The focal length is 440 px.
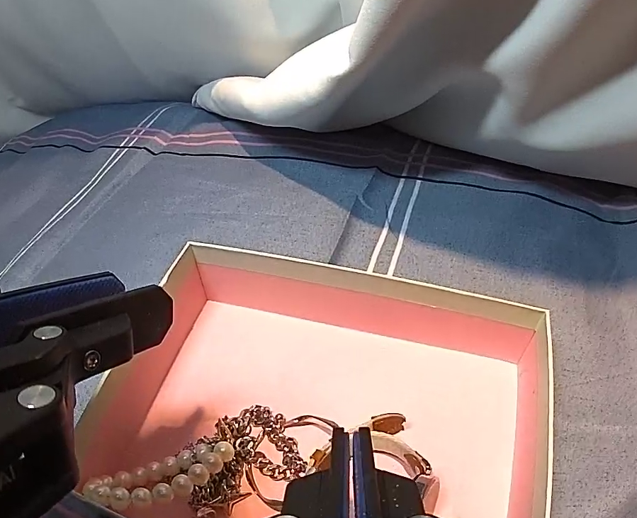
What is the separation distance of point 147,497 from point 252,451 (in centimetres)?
6.2

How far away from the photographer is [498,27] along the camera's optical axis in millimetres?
209

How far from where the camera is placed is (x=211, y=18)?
369mm

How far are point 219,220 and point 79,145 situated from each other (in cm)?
28.2

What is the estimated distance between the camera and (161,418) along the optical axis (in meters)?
0.213

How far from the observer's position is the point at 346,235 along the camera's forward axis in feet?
1.002

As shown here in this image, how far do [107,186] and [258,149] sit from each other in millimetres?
152

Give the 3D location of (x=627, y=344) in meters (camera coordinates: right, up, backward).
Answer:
(0.190, -0.046, -0.217)

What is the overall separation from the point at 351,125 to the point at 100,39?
0.300 metres

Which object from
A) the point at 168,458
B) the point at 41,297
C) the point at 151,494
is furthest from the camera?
the point at 168,458

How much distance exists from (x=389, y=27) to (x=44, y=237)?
0.328 m

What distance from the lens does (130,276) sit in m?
0.291

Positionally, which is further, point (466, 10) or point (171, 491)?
point (466, 10)

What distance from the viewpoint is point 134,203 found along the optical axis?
361 mm

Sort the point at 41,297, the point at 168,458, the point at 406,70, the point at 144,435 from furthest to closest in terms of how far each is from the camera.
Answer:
1. the point at 406,70
2. the point at 144,435
3. the point at 168,458
4. the point at 41,297

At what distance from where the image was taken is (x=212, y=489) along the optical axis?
0.179 m

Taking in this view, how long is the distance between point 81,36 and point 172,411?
1.388 ft

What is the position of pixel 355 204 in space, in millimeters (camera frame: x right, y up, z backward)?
(27, 41, -324)

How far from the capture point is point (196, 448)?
0.616ft

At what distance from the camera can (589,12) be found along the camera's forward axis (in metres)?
0.175

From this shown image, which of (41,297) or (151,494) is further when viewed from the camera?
(151,494)

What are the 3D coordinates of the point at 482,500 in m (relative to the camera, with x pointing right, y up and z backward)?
(0.078, -0.112, -0.172)

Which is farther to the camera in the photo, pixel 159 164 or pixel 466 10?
pixel 159 164
